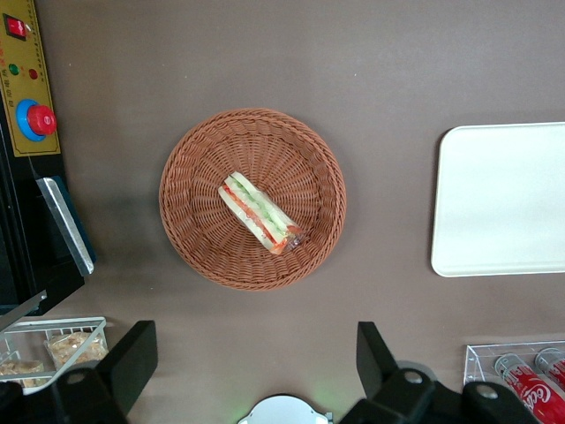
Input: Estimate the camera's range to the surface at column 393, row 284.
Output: ~63.3 centimetres
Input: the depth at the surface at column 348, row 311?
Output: ~64.9 centimetres
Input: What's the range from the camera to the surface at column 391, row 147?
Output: ~56.5 centimetres
